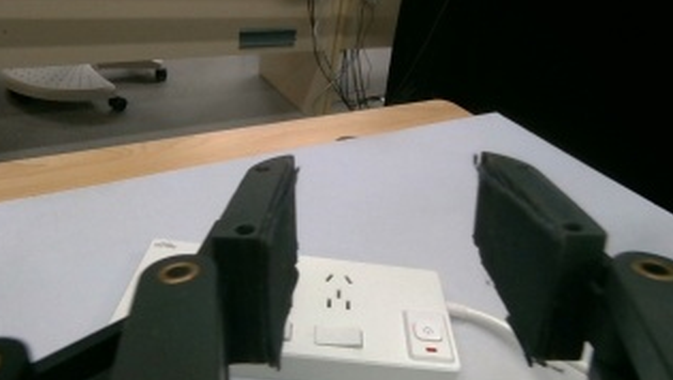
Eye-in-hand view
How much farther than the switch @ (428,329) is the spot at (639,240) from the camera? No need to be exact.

7 in

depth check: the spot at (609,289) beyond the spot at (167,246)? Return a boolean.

false

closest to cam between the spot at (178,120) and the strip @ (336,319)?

the strip @ (336,319)

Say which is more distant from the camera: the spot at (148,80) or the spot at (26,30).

the spot at (148,80)

